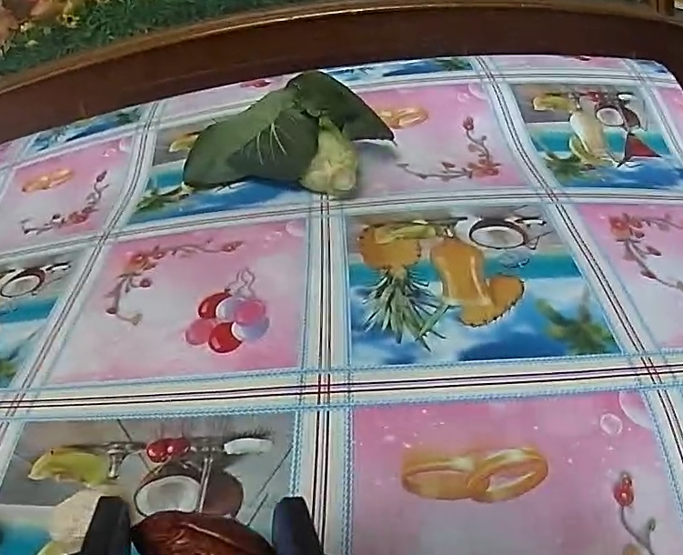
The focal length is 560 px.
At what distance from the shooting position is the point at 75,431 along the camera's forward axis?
20.8 cm

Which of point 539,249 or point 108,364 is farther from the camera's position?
point 539,249

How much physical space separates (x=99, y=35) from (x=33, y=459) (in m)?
1.167

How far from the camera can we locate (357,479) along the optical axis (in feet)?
0.606

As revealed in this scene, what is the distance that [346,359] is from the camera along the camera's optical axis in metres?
0.232

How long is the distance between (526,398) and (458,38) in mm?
1046

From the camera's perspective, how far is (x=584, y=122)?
0.396m

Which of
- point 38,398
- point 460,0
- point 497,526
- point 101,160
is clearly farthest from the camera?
point 460,0

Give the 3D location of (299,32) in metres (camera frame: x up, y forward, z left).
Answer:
(0.505, 1.078, 0.059)

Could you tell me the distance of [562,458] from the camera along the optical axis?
0.185 m

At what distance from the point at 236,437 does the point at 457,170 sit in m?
0.241

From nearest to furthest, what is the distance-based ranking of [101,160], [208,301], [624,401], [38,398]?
[624,401]
[38,398]
[208,301]
[101,160]

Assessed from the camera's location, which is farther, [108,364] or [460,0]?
[460,0]

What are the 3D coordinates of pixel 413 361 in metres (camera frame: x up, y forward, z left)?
(-0.033, 0.228, -0.030)

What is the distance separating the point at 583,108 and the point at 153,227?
33.6 centimetres

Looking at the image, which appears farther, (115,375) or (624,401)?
(115,375)

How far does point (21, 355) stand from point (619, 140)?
1.414 ft

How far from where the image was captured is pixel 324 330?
0.248 m

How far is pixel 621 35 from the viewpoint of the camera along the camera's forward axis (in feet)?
3.450

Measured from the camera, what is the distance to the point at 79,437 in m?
0.206

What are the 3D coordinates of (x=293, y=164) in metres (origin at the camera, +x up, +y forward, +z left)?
(0.070, 0.342, 0.028)

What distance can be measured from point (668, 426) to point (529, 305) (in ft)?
0.285

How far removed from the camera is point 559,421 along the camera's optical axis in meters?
0.198
